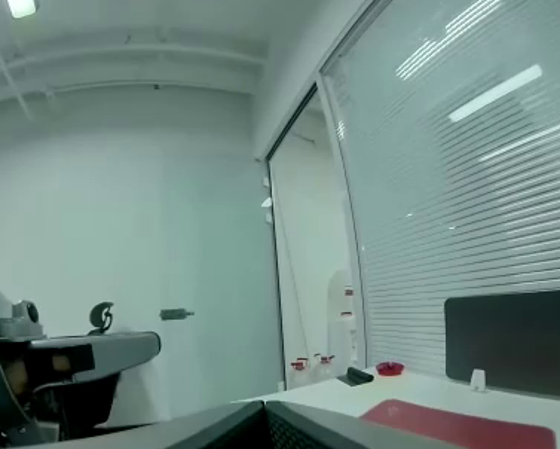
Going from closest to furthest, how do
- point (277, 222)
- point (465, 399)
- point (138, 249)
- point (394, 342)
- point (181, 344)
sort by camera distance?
point (465, 399) → point (394, 342) → point (181, 344) → point (138, 249) → point (277, 222)

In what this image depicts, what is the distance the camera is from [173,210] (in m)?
1.793

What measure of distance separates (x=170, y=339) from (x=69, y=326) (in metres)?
0.871

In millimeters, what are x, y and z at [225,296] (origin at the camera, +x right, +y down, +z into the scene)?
(-431, 548, 1652)

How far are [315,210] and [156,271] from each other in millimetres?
1583

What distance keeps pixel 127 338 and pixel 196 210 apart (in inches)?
71.19

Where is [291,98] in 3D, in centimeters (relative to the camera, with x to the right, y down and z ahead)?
(9.0, -93.5, 166.6)

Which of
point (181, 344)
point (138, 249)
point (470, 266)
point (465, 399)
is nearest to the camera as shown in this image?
point (465, 399)

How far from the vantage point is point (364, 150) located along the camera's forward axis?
1019 millimetres

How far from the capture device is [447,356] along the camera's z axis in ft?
1.623

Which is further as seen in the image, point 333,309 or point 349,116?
point 333,309

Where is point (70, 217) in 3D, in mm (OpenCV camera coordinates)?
(-1745, -173, 1519)

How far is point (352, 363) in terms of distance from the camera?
69.76 inches

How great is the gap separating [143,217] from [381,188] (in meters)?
1.707

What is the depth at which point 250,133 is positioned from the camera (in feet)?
7.819

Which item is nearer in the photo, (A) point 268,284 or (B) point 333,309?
(A) point 268,284

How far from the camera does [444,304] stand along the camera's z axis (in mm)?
553

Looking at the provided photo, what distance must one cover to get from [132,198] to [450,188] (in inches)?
81.38

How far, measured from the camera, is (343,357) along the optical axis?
1861 millimetres

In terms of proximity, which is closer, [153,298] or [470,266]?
[470,266]

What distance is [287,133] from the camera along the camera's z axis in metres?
1.898

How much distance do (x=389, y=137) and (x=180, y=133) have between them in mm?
1920

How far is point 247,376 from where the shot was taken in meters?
1.462
